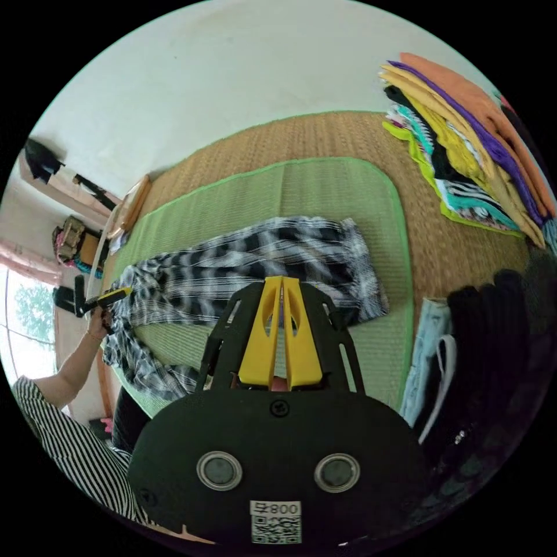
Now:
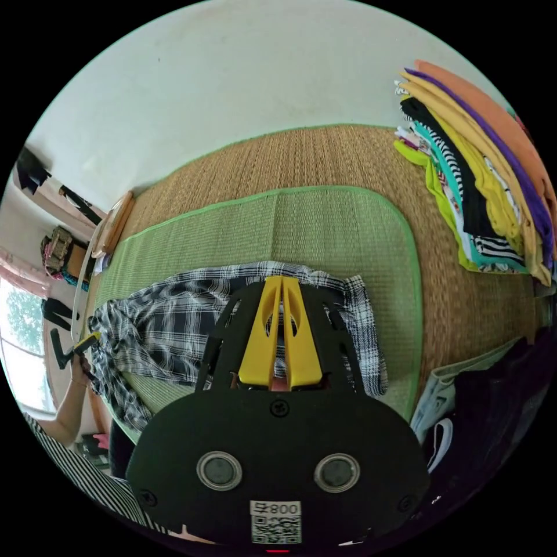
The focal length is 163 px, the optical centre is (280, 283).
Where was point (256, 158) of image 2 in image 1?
[266, 139]
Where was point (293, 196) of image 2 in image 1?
[297, 166]
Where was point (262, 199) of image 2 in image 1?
[272, 169]
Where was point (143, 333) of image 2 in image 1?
[162, 285]
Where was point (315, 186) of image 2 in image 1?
[315, 158]
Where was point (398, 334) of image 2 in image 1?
[388, 263]
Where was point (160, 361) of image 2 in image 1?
[178, 304]
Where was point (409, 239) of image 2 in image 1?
[394, 192]
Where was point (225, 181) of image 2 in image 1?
[240, 159]
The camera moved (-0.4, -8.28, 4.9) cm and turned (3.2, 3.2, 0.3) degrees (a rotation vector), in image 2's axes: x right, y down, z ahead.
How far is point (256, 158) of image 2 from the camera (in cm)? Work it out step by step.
Same point in image 1: (266, 139)
Lens distortion: too large to triangulate
Depth ~ 33.7 cm
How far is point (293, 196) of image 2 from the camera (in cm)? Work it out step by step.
Same point in image 1: (297, 166)
Lens distortion: too large to triangulate
Depth ~ 26.7 cm
